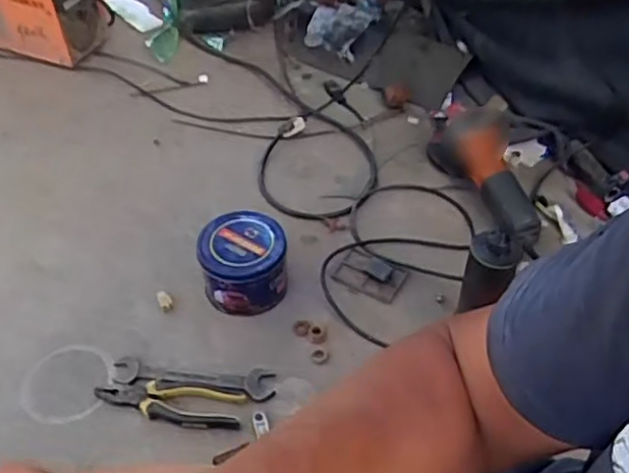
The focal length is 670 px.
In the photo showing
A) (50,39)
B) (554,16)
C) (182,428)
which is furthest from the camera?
(50,39)

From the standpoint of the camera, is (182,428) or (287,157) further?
(287,157)

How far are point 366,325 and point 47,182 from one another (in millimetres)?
591

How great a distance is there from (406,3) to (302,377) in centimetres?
57.8

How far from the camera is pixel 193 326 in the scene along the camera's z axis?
3.007 feet

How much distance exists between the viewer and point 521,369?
34.5 centimetres

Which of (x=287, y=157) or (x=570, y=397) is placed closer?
(x=570, y=397)

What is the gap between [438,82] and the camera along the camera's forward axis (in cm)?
114.6

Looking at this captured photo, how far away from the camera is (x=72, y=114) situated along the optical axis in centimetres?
114.2

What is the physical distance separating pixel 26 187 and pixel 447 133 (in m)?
0.696

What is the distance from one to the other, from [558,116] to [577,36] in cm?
12.2

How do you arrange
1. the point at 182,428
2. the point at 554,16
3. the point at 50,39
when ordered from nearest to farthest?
the point at 182,428
the point at 554,16
the point at 50,39

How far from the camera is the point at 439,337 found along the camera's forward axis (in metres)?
0.410

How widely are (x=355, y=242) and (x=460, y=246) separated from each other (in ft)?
0.500

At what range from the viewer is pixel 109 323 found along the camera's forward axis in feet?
3.040

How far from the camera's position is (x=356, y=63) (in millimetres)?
1118

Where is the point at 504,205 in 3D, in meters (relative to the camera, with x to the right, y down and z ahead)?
(0.267, -0.044, 0.936)

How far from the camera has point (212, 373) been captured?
0.867 meters

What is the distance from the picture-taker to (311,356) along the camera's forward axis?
0.882 m

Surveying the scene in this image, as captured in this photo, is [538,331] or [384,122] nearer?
[538,331]

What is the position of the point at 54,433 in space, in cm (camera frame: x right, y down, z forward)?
(-32.2, 24.4, 82.3)

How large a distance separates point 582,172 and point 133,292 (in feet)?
2.263

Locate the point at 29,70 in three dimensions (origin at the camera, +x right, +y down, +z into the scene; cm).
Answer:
(-51.8, -30.0, 120.8)
